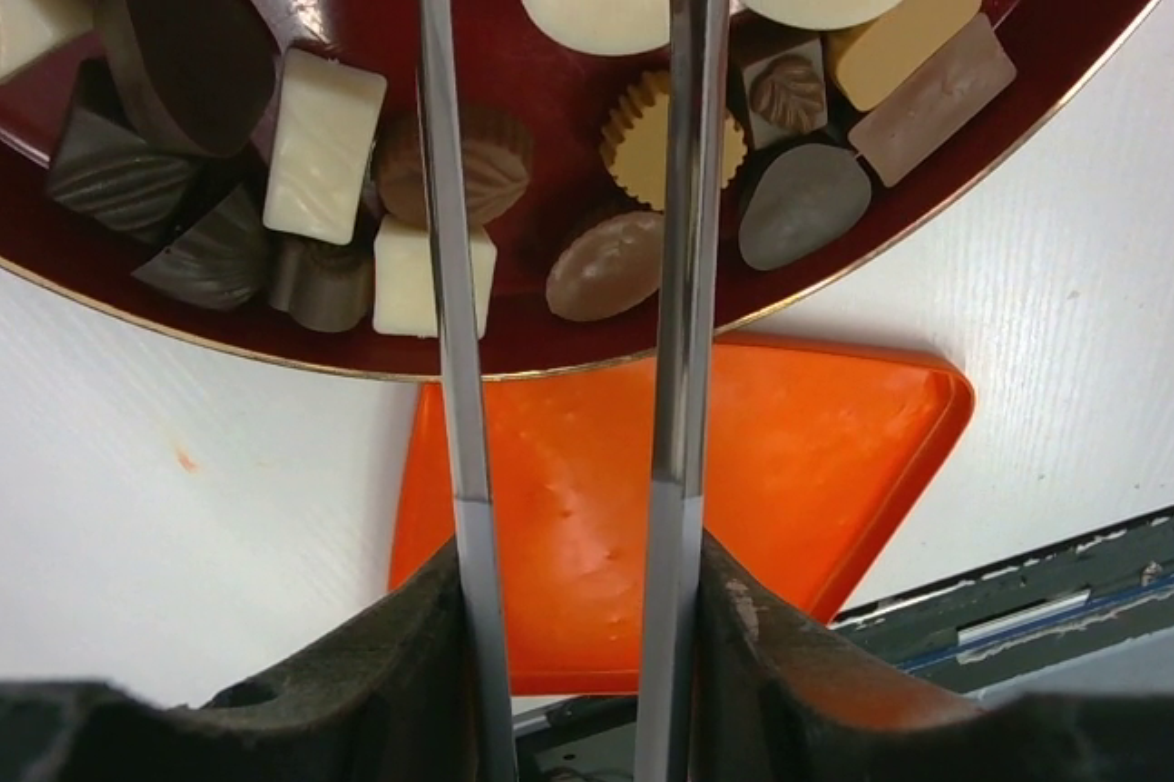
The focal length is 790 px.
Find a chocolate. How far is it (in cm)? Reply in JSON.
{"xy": [187, 40], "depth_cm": 13.6}
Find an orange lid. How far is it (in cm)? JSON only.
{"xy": [839, 420], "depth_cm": 26.4}
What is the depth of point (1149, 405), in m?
0.30
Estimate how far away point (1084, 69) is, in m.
0.17
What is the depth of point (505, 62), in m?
0.17
